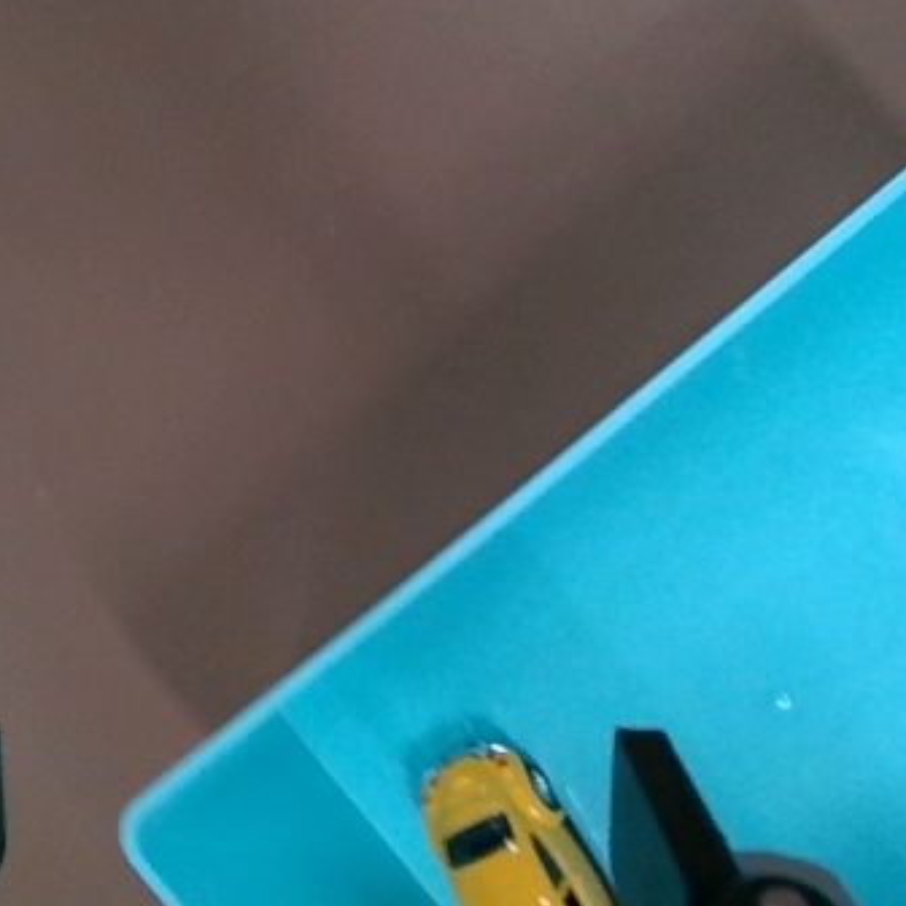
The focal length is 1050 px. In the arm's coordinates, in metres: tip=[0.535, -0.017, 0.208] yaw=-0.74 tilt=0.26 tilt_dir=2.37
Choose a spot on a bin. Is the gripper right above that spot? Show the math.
Bin: pixel (807, 529)
Spot straight below the gripper: (498, 480)
Offset right in the image ≈ 0.101 m
Offset up in the image ≈ -0.012 m
Image right, in the arm's axes = (cos(yaw), sin(yaw)) = (cos(-0.74), sin(-0.74)) = (0.738, -0.674)
Image up, in the arm's axes = (-sin(yaw), cos(yaw)) = (0.674, 0.738)
Move = offset right × image right + offset up × image up = 0.101 × (0.738, -0.674) + (-0.012) × (0.674, 0.738) = (0.066, -0.077) m
Target = tip + move = (0.535, -0.017) + (0.066, -0.077) = (0.601, -0.094) m
Distance to move = √(0.066² + (-0.077)²) = 0.101 m
Lined up (within 0.02 m)? 0.101 ≥ 0.02, so no
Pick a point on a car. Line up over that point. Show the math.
Car: pixel (529, 880)
Spot straight below the gripper: (498, 480)
Offset right in the image ≈ 0.014 m
Offset up in the image ≈ -0.128 m
Image right, in the arm's axes = (cos(yaw), sin(yaw)) = (cos(-0.74), sin(-0.74)) = (0.738, -0.674)
Image up, in the arm's axes = (-sin(yaw), cos(yaw)) = (0.674, 0.738)
Move = offset right × image right + offset up × image up = 0.014 × (0.738, -0.674) + (-0.128) × (0.674, 0.738) = (-0.076, -0.104) m
Target = tip + move = (0.535, -0.017) + (-0.076, -0.104) = (0.459, -0.121) m
Distance to move = √((-0.076)² + (-0.104)²) = 0.129 m
Lined up already (within 0.02 m)? 0.129 ≥ 0.02, so no
